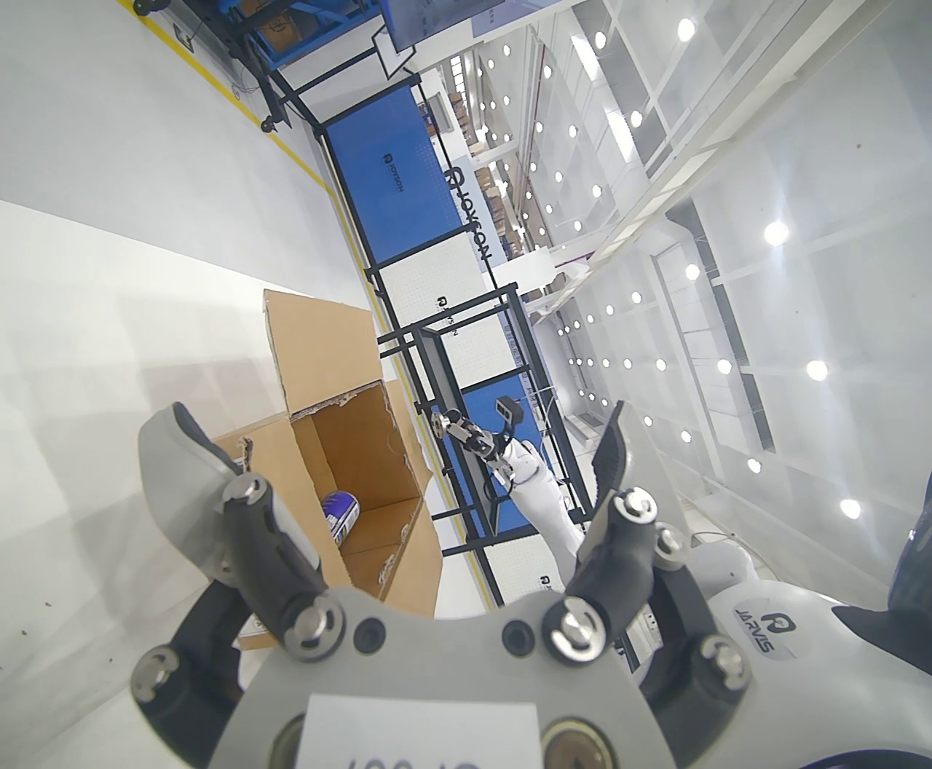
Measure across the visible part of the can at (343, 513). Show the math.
Actual size ≈ 6.8 cm
Opposite edges: (336, 491), (349, 531)
Size in the image = √((349 − 336)² + (531 − 491)²) = 42 px
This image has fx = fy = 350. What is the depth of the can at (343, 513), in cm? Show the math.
Depth = focal length × actual size ÷ size in the image = 350 × 6.8 ÷ 42 = 56.7 cm
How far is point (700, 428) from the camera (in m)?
5.179
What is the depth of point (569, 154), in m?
4.973
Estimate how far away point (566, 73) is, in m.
4.153
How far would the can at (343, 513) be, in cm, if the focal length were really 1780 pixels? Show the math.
Depth = focal length × actual size ÷ size in the image = 1780 × 6.8 ÷ 42 = 288.2 cm
